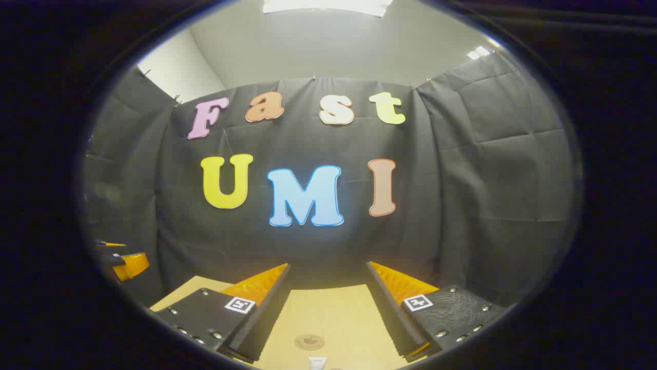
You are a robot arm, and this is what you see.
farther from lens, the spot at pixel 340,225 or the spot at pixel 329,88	spot at pixel 329,88
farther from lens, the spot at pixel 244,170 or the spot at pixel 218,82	spot at pixel 218,82
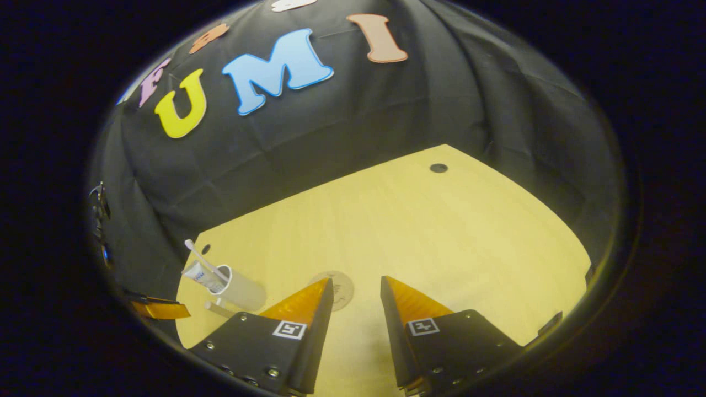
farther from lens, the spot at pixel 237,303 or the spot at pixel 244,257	spot at pixel 244,257
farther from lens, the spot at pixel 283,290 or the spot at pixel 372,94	spot at pixel 372,94
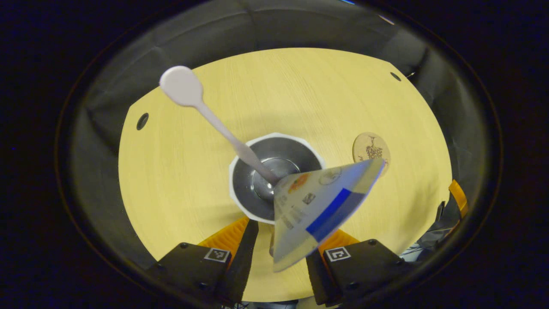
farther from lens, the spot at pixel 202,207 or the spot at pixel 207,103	spot at pixel 207,103
